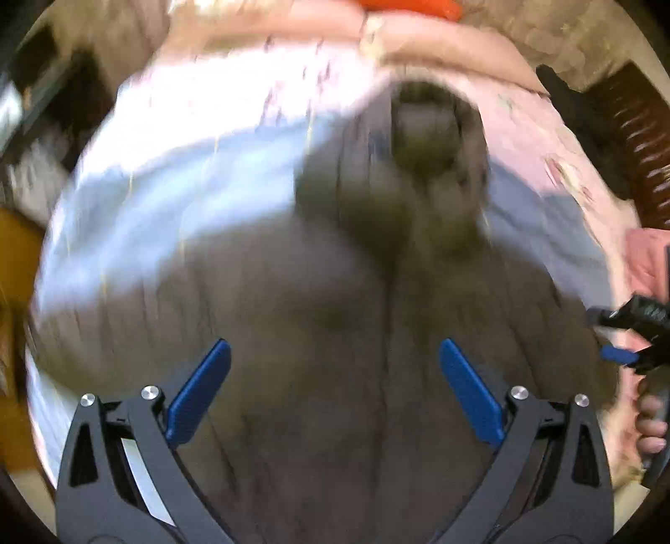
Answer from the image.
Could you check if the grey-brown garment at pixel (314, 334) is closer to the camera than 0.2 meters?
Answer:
No
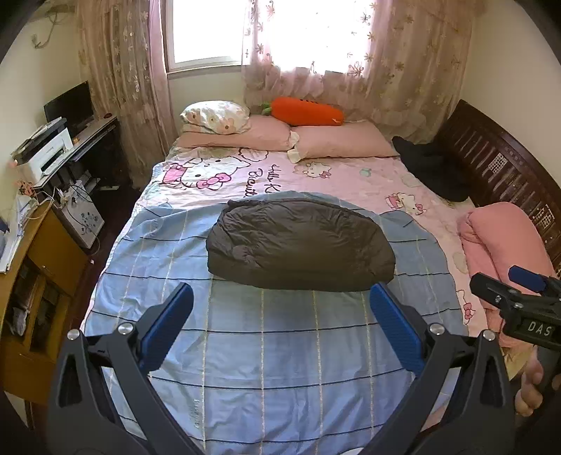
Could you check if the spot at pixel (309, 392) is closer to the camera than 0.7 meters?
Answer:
Yes
